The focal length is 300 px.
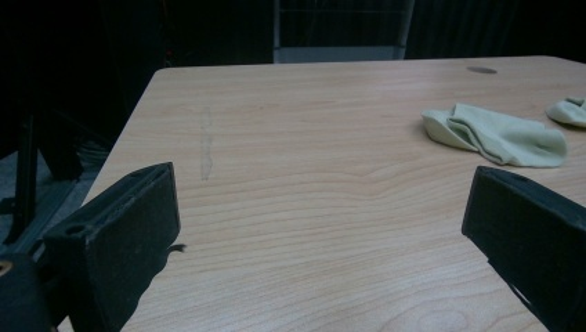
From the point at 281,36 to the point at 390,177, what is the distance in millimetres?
968

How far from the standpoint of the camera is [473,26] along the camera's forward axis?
3.758 ft

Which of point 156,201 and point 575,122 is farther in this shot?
point 575,122

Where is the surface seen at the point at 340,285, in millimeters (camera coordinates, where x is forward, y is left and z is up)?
(150, -25, -60)

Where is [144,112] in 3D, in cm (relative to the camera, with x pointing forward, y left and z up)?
(33.7, 16.6, 6.0)

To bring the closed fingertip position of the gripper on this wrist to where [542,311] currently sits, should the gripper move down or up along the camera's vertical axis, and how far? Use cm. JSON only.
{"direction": "down", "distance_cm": 2.6}

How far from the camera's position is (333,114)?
342 millimetres

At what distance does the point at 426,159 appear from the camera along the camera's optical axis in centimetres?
25.9

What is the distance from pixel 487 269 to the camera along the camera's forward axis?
16.1 centimetres

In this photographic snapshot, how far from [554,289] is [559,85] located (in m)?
0.550

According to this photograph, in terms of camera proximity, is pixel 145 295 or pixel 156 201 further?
pixel 145 295

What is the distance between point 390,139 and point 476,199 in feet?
0.698

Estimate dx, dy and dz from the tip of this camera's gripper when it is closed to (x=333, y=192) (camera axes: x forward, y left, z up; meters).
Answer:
(0.104, -0.020, -0.013)

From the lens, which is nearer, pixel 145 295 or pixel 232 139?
pixel 145 295

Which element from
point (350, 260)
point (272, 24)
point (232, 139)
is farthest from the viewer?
point (272, 24)

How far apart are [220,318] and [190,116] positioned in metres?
0.244

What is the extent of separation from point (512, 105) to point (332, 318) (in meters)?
0.386

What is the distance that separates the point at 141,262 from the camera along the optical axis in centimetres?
7.1

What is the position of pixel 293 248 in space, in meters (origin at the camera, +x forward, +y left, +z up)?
(0.171, -0.001, -0.047)

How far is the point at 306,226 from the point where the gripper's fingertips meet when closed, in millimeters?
80

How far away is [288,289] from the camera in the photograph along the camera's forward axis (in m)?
0.148

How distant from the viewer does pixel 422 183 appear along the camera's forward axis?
9.01 inches

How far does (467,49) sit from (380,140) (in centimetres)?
117.9

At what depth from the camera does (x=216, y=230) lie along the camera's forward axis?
0.182 meters

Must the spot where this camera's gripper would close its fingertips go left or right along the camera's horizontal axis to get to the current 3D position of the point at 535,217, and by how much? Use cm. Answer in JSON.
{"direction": "right", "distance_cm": 4.5}

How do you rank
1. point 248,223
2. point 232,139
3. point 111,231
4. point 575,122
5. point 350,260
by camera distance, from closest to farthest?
point 111,231 → point 350,260 → point 248,223 → point 232,139 → point 575,122

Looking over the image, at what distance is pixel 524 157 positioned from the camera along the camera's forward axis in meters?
0.257
